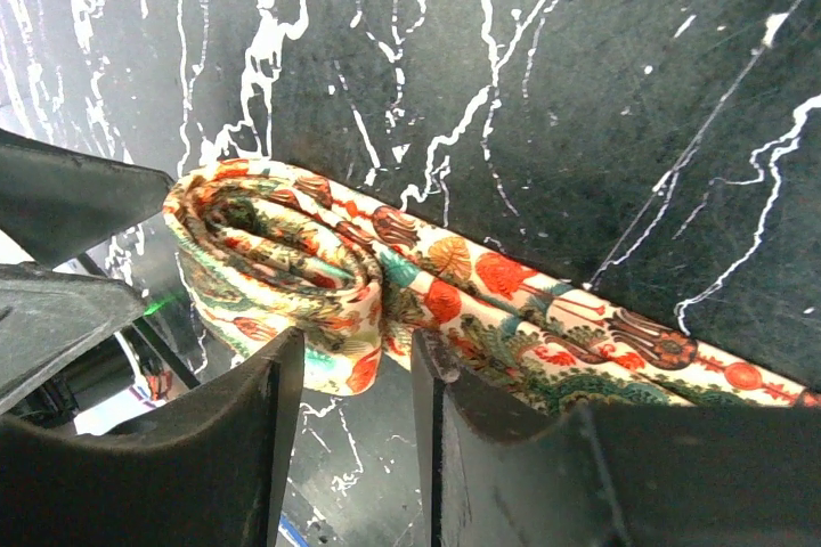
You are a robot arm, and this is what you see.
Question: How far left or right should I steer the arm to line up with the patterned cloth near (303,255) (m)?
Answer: Left by 0.016 m

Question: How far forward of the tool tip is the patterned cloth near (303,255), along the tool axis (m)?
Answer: 0.022 m

